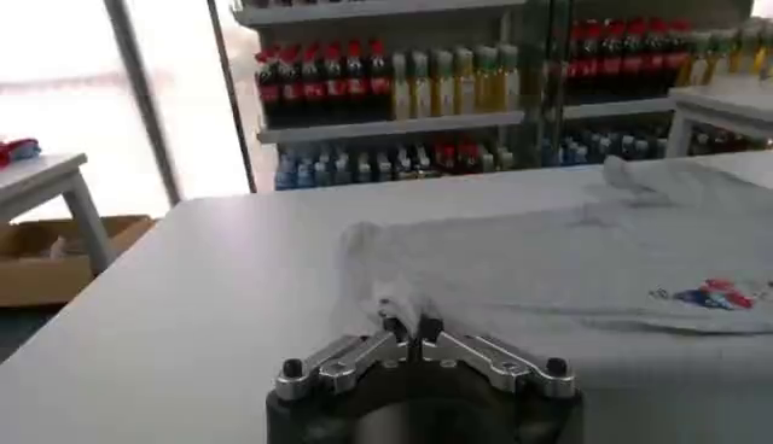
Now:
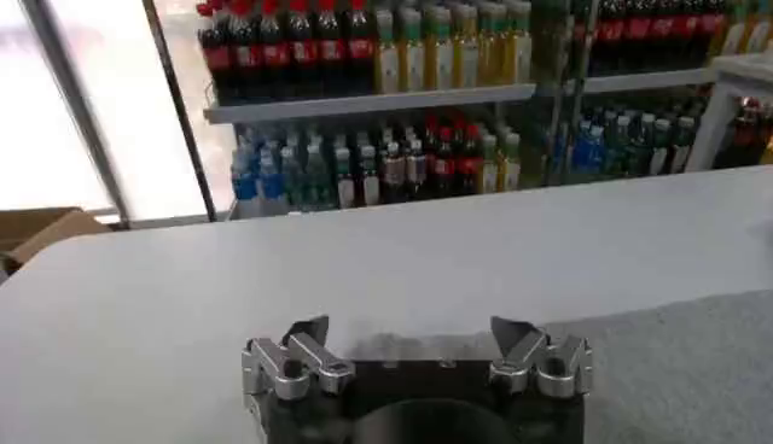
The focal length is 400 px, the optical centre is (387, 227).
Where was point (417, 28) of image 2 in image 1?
[425, 68]
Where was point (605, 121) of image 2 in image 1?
[591, 142]
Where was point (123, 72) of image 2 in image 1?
[191, 104]
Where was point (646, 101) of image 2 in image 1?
[629, 125]
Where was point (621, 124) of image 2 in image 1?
[604, 145]
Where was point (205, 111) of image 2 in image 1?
[257, 134]
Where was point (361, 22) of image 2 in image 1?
[380, 64]
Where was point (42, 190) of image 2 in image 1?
[120, 199]
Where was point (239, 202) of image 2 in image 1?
hidden
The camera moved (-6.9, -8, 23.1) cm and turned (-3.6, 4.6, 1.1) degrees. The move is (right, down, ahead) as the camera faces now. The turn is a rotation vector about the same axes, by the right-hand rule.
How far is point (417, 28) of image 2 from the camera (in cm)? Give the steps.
Same point in image 1: (425, 68)
Lens distortion: small
With the camera's turn undone = (425, 68) rotated by (3.6, -4.6, -1.1) degrees = (390, 38)
Parallax in x = 390 - 417 = -27 px
Pixels from centre = 390 - 387 = 3 px
Depth = (focal length * move right - pixels from centre * move ahead) / parallax = (400 * (-6.9) - 3 * 23.1) / (-27) = (-2760 - 69.3) / (-27) = -2829.3 / (-27) = 104.8 cm
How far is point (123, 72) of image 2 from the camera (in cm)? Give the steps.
Same point in image 1: (191, 104)
Lens distortion: small
With the camera's turn undone = (191, 104) rotated by (3.6, -4.6, -1.1) degrees = (142, 74)
Parallax in x = 142 - 123 = 19 px
Pixels from centre = 142 - 387 = -245 px
Depth = (focal length * move right - pixels from centre * move ahead) / parallax = (400 * (-6.9) - (-245) * 23.1) / 19 = (-2760 - (-5659.5)) / 19 = 2899.5 / 19 = 152.6 cm
